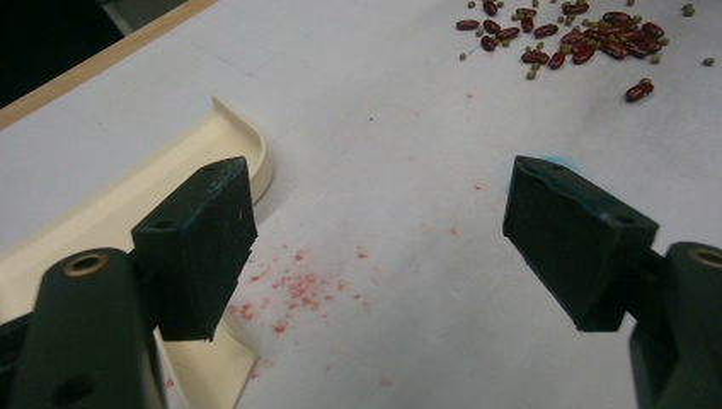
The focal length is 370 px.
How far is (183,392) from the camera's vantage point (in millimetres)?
143

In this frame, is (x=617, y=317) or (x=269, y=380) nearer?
(x=617, y=317)

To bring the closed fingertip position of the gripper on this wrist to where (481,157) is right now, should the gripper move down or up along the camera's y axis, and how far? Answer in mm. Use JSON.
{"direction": "up", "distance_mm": 21}

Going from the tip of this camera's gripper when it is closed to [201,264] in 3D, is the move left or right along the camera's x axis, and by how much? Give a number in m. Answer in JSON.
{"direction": "left", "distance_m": 0.039}

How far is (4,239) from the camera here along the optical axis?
0.786ft

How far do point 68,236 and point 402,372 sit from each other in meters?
0.219

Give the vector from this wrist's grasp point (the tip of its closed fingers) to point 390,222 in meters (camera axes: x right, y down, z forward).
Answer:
(0.010, 0.014, 0.083)

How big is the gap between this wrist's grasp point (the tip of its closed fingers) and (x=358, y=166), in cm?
11.1

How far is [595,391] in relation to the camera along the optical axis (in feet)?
0.435

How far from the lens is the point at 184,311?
7.7 cm

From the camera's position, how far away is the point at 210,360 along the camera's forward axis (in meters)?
0.162

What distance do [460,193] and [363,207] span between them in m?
0.051

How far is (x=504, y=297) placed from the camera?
158mm

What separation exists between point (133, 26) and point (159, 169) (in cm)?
156.3

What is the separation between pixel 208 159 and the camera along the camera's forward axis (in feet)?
0.803

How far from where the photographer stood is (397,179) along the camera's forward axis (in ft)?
0.676

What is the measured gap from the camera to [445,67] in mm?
254

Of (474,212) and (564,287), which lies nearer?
(564,287)

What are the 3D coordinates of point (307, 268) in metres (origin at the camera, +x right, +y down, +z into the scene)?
(-0.027, 0.032, 0.185)

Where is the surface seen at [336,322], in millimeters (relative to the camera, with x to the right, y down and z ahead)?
(-11, 53, 166)

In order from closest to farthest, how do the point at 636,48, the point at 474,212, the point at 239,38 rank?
the point at 474,212
the point at 636,48
the point at 239,38

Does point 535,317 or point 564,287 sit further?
point 535,317

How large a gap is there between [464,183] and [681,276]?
0.438 feet

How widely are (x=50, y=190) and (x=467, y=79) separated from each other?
0.301 m

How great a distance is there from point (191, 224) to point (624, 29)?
283mm

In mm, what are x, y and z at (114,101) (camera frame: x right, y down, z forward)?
(-213, -89, 317)

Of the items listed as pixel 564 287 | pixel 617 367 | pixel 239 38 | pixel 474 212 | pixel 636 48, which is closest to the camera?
pixel 564 287
